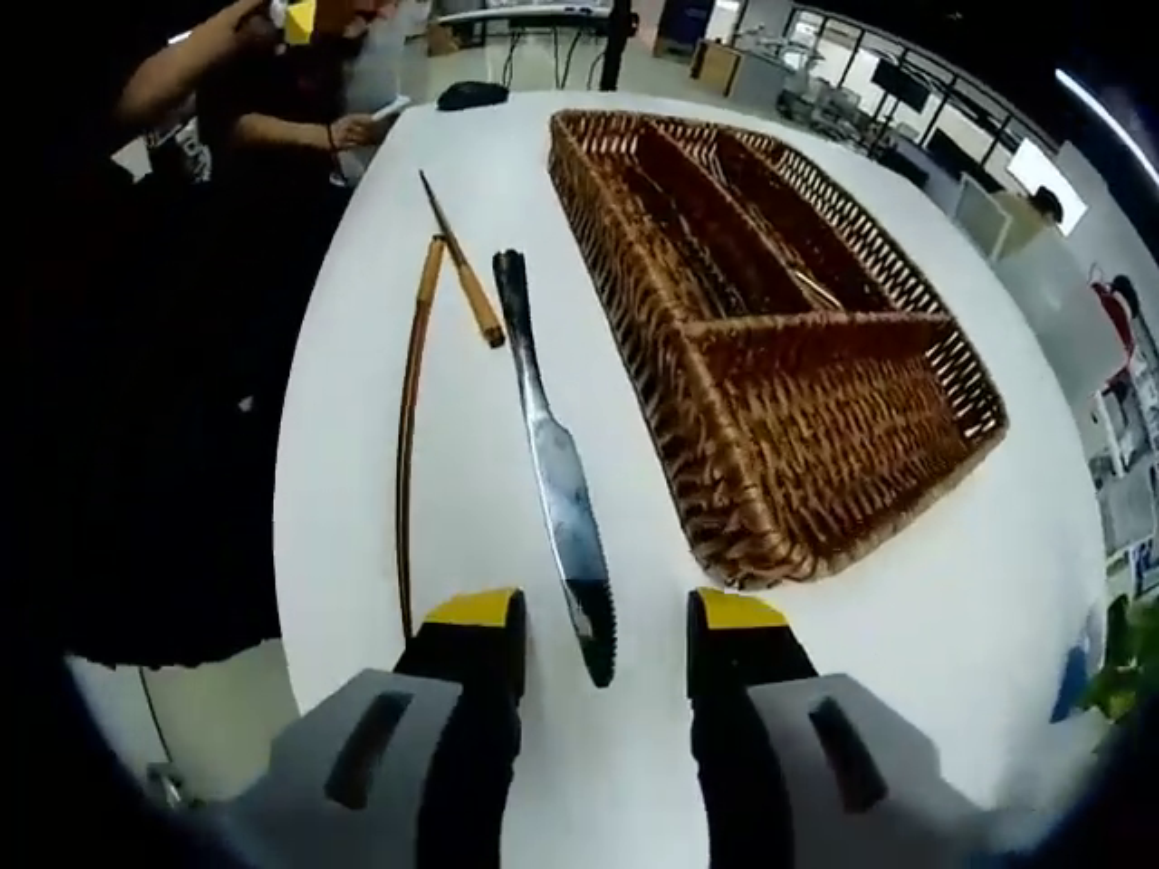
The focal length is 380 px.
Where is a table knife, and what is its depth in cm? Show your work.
Location: (558, 475)
Opposite edges: (537, 473), (581, 462)
Size in the image = sqrt((581 - 537)^2 + (473 - 462)^2) = 45 px
Actual size: about 1.9 cm
Distance = focal length * actual size / size in the image = 380 * 1.9 / 45 = 16.0 cm
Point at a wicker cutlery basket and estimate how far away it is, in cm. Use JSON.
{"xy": [852, 390], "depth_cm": 19.3}
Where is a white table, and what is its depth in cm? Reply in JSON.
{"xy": [464, 516], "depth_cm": 14.6}
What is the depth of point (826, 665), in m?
0.129
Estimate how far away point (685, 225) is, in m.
0.243
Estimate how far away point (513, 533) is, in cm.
14.6
